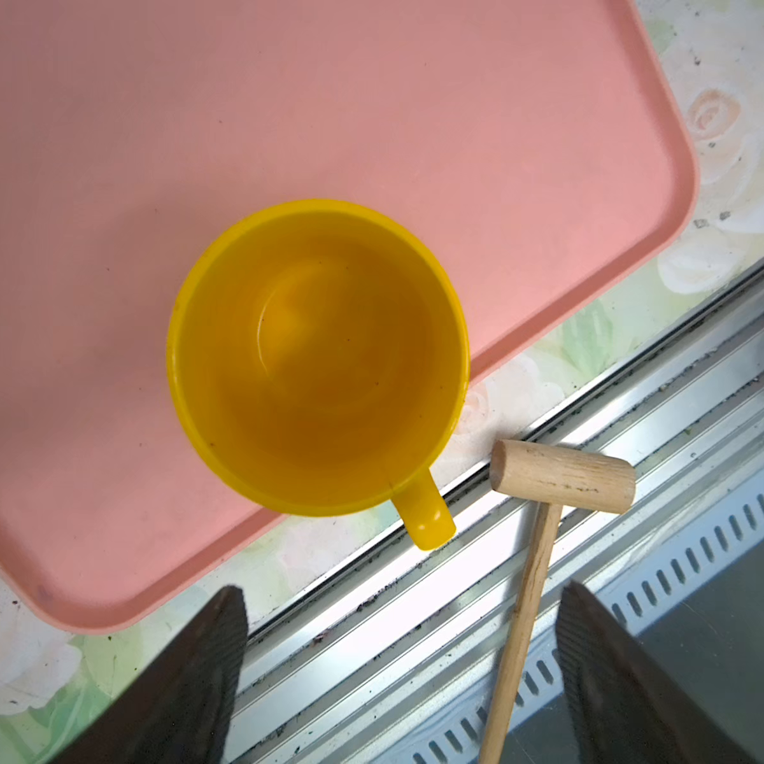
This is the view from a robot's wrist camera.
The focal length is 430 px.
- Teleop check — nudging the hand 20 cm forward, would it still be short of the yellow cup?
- no
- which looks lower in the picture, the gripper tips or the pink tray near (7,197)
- the gripper tips
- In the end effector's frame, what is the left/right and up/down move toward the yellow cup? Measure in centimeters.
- left: 4.2 cm and up: 0.0 cm
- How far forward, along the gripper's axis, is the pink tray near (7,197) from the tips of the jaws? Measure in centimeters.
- 13.7 cm
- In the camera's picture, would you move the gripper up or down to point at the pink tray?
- up
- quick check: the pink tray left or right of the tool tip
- left
